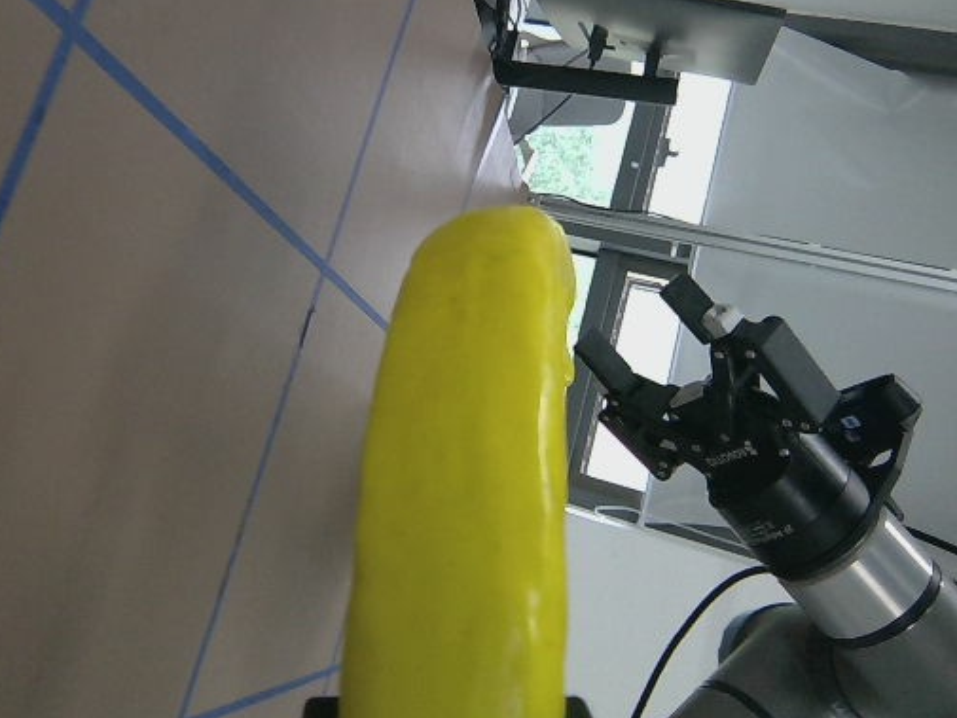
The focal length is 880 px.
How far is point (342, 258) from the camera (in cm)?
83.6
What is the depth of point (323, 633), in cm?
103.1
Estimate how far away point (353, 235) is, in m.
0.849
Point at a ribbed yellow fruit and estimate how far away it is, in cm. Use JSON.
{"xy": [459, 588], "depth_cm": 15.9}
